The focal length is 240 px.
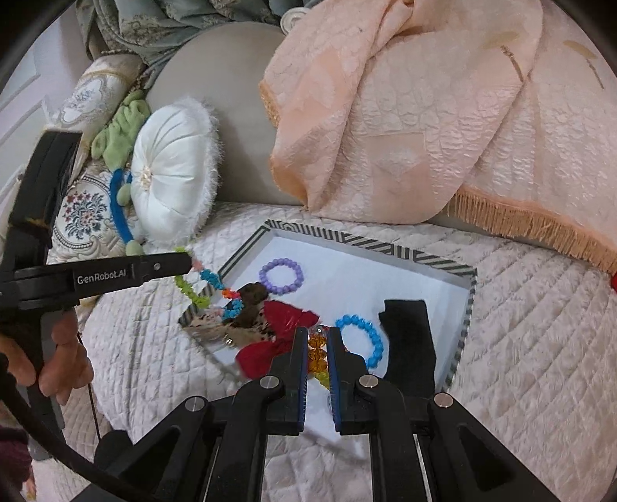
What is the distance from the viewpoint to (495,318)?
0.205 metres

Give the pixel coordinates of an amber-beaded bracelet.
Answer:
[318,352]

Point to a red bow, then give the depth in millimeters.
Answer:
(279, 336), 252 millimeters

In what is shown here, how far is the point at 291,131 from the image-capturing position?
13.53 inches

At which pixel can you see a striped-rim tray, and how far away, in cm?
[373, 246], 30.5 cm

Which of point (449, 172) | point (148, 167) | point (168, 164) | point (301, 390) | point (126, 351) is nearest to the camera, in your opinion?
point (301, 390)

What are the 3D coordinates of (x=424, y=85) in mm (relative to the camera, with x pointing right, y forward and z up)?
(144, 228, 215)

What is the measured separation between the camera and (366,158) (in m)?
0.338

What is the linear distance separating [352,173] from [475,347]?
302 millimetres

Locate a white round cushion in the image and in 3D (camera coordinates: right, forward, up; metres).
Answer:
(173, 179), at (-0.288, 0.447, 0.158)

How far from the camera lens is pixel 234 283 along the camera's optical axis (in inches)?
14.49

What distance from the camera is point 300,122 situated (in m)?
0.331

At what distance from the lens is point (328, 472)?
151mm

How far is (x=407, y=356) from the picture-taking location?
0.610ft

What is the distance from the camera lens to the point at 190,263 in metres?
0.189

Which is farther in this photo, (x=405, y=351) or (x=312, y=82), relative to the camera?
(x=312, y=82)

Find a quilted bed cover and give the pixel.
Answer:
(545,328)

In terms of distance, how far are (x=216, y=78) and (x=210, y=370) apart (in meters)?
0.575

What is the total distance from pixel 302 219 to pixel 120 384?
465 mm

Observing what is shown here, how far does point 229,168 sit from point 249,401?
23.23 inches

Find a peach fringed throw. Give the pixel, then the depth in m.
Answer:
[408, 113], 0.259 m

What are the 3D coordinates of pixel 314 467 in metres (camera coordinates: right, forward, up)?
(0.005, 0.157, -0.199)

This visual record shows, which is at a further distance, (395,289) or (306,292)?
(306,292)
